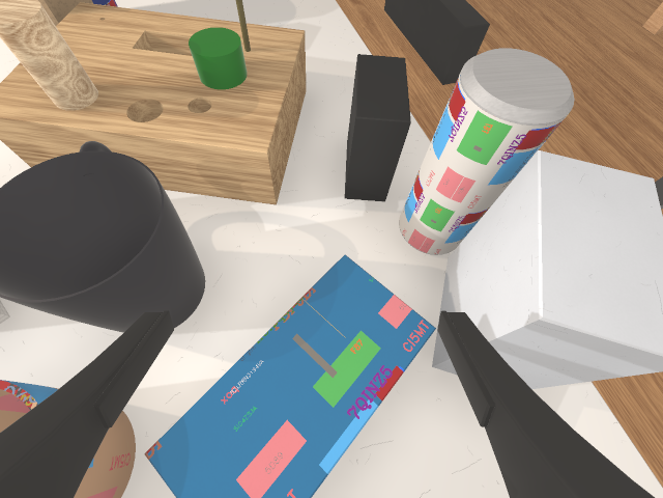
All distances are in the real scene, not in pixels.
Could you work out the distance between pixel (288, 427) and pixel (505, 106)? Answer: about 173mm
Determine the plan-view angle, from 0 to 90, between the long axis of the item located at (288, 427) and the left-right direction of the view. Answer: about 48 degrees
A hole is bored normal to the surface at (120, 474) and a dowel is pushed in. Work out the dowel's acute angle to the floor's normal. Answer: about 86 degrees
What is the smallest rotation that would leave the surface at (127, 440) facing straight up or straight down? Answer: about 86 degrees
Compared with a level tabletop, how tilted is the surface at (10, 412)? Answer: about 87 degrees
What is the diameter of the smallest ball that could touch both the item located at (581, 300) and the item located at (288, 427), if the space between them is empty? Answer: about 16mm
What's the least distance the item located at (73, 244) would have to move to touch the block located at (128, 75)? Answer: about 16mm
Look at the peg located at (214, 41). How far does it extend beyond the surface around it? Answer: about 25mm
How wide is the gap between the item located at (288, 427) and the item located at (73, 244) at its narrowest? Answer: about 56mm
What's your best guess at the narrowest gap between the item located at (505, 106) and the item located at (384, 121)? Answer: about 17mm
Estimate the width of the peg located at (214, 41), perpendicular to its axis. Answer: about 37mm
